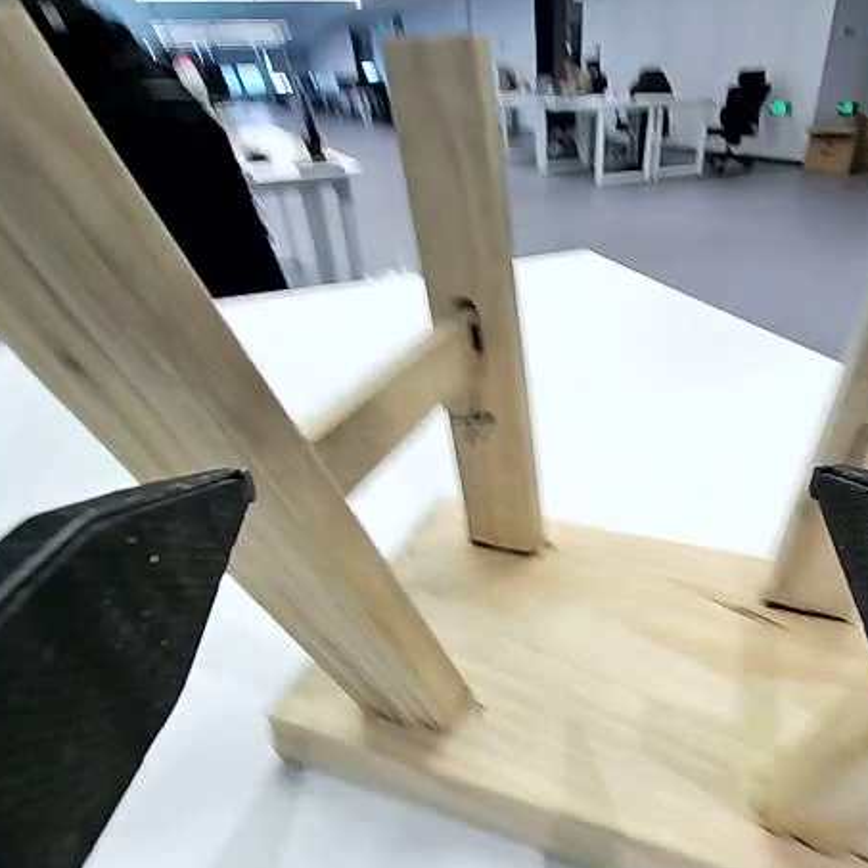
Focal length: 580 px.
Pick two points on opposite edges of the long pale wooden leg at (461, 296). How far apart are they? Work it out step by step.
Actual size: about 3.3 cm
Edge pixels: (430, 301), (514, 288)
Apparent size = sqrt((514 - 430)^2 + (301 - 288)^2) = 85 px
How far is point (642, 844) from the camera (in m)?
0.179
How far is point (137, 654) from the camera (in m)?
0.072
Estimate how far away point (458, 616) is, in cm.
26.3
